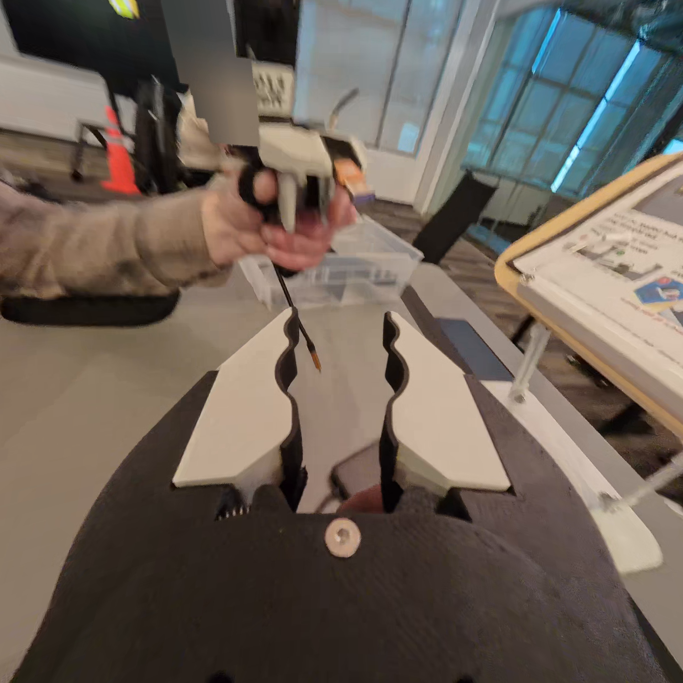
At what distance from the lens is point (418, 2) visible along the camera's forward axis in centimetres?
361.9

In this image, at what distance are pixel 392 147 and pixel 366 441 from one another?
17.865ft

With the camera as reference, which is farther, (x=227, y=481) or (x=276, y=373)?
(x=276, y=373)

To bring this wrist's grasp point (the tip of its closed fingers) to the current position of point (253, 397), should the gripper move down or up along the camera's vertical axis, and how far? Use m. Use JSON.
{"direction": "down", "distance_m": 0.031}

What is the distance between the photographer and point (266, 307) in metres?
0.467

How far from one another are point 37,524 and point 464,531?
0.971 feet

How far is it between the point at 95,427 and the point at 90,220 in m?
0.203

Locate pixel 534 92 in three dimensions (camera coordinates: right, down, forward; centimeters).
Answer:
(286.0, -368.1, 423.9)

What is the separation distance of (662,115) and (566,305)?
280.19 inches

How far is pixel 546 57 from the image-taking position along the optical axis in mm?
4001

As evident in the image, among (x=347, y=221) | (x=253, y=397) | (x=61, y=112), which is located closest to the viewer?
(x=253, y=397)

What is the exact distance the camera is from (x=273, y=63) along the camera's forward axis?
21.6cm

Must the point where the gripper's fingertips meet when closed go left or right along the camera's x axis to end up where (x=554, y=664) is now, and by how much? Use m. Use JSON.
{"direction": "right", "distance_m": 0.028}

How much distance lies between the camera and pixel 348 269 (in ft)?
1.521

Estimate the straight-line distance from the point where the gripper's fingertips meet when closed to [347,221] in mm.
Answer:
111

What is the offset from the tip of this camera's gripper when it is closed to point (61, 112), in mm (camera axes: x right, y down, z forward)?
(-3412, -2765, 3332)

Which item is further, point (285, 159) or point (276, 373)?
point (285, 159)

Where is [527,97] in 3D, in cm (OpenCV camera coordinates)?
(277.2, -363.5, 426.5)

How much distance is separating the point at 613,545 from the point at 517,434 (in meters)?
0.334

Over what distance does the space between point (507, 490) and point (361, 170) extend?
0.519 ft

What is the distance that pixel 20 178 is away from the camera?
2.527 meters

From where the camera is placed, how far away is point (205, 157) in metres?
1.838

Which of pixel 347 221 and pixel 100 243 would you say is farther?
pixel 100 243

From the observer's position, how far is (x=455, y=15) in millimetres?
3744

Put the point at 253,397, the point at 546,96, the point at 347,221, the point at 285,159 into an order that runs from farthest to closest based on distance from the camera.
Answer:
1. the point at 546,96
2. the point at 347,221
3. the point at 285,159
4. the point at 253,397

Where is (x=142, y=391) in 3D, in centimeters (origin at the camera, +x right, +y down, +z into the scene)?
(-21.0, 5.2, 30.2)

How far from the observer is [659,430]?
5.548 ft
